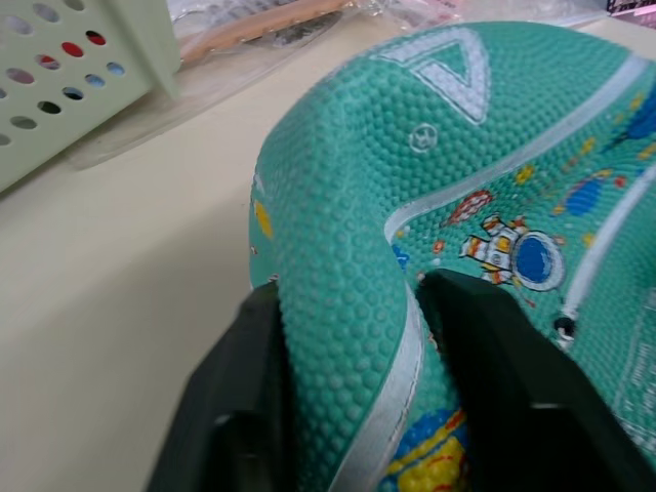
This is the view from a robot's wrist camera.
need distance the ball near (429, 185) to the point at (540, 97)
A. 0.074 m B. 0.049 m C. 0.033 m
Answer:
C. 0.033 m
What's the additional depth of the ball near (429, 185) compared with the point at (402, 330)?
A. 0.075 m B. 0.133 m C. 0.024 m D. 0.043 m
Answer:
C. 0.024 m
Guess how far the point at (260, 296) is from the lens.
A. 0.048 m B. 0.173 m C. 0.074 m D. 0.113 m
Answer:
C. 0.074 m
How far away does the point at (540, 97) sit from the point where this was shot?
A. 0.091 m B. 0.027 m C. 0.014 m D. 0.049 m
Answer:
A. 0.091 m
